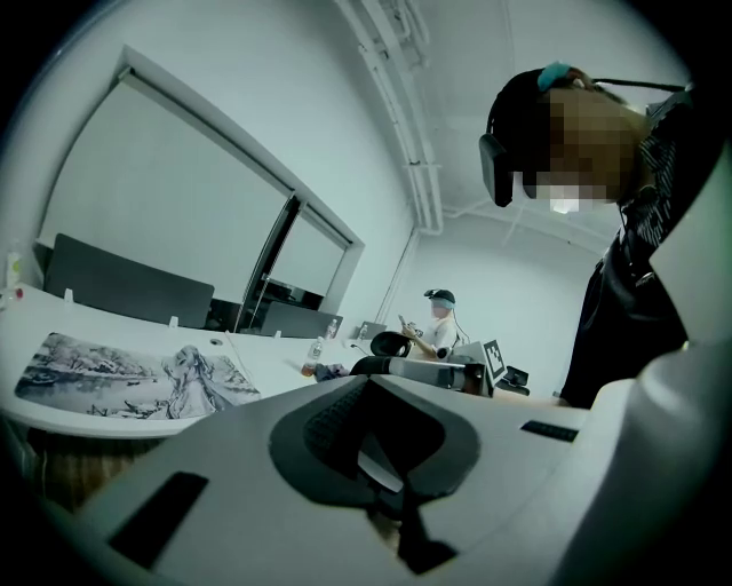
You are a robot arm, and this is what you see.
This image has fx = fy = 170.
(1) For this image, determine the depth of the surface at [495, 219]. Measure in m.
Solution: 2.1m
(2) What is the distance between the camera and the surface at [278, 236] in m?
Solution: 1.1m
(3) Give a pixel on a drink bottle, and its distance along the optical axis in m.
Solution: [311, 357], 0.8m
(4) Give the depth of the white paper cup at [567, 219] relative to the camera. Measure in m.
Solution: not in frame
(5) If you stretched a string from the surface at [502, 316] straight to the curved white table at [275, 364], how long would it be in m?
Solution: 2.5m
